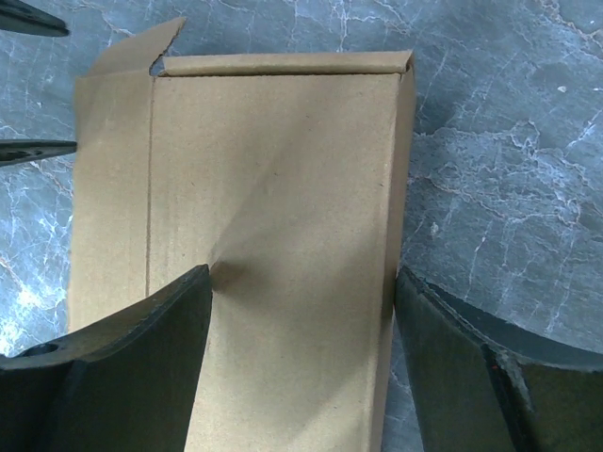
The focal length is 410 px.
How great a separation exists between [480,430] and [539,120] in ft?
0.441

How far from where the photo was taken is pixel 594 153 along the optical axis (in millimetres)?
158

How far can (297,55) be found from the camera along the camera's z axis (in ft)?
0.444

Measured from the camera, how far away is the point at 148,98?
152 mm

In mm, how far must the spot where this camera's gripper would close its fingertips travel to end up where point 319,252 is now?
15

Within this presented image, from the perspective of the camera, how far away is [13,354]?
24.7cm

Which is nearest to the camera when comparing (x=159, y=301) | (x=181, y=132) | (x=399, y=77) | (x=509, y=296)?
(x=159, y=301)

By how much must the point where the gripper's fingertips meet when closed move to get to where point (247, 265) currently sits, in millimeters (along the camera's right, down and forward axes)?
(-20, -3, -3)

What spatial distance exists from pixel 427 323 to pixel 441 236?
7.6 centimetres

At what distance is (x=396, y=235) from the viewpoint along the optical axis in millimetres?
141

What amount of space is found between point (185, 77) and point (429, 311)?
115 millimetres

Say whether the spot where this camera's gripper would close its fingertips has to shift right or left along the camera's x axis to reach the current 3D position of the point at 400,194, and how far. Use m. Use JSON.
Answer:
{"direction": "right", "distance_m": 0.035}

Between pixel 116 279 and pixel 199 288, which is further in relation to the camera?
pixel 116 279

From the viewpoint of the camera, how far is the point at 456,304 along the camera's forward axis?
103mm

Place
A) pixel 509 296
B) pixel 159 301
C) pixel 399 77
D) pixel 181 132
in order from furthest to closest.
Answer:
pixel 509 296 → pixel 181 132 → pixel 399 77 → pixel 159 301

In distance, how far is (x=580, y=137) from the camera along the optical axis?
15.9 centimetres

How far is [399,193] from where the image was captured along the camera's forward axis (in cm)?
14.2

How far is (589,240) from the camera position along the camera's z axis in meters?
0.160

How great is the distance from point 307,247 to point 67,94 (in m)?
0.174

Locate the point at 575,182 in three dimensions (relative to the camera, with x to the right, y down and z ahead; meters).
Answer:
(0.110, -0.018, 0.160)

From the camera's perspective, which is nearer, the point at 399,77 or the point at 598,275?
the point at 399,77

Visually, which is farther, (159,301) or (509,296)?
(509,296)

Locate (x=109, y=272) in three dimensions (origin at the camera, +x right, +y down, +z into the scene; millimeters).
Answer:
(-78, 19, 166)

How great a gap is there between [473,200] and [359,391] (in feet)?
0.302

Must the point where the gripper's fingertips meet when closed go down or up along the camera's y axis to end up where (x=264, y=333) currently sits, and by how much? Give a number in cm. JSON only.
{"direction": "down", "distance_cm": 2.1}

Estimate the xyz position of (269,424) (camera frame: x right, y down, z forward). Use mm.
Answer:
(-11, 72, 147)

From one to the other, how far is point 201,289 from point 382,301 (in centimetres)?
5.9
